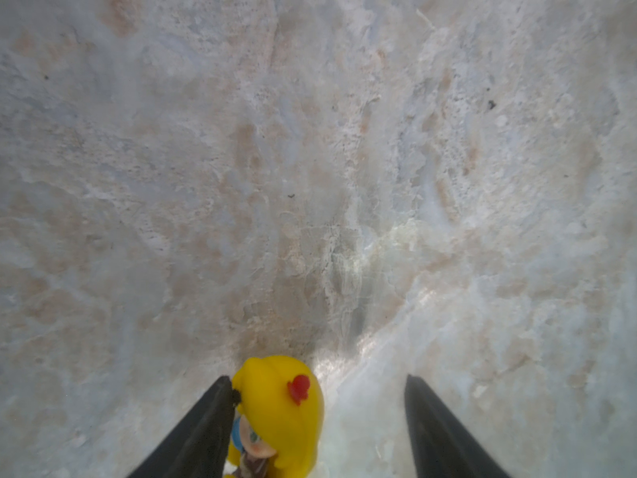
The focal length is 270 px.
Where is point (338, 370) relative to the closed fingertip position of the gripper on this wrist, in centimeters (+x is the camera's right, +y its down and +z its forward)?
(1.0, 0.7, 3.0)

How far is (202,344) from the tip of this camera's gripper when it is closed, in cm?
5.4

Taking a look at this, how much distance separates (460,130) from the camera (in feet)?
0.390

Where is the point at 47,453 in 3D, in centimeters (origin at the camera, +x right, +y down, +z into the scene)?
(-11.4, 8.4, 11.2)

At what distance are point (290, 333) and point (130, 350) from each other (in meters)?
0.066

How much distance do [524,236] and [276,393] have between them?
0.130 m

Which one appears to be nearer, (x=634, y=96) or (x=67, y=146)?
(x=67, y=146)

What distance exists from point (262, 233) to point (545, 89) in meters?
0.142

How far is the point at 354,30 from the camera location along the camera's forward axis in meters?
0.109

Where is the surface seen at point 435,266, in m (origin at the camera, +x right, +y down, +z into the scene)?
(0.055, 0.012, 0.125)

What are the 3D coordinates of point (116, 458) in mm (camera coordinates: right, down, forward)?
(-88, 89, 116)

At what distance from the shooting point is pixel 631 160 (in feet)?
0.431

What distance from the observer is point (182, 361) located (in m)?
0.115

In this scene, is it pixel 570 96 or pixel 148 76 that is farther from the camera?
pixel 570 96

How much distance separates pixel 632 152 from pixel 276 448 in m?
0.201

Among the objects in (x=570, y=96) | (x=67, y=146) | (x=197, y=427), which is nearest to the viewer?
(x=197, y=427)

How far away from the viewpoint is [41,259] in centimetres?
10.4

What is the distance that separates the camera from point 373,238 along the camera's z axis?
0.120 m

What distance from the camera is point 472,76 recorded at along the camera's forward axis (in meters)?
0.117

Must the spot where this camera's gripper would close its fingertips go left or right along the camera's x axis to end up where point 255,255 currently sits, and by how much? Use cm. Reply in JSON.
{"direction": "left", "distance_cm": 2.6}

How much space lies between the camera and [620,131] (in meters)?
0.129

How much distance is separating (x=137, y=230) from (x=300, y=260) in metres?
0.066

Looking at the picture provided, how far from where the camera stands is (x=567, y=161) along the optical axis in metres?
0.127

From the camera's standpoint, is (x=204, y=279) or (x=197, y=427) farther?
(x=204, y=279)

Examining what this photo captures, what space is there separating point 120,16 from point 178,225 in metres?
0.074

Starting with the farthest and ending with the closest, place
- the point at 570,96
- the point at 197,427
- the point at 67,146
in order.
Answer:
1. the point at 570,96
2. the point at 67,146
3. the point at 197,427

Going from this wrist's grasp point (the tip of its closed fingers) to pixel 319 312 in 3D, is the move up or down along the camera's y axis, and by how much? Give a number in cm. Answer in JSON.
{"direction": "up", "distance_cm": 2.0}
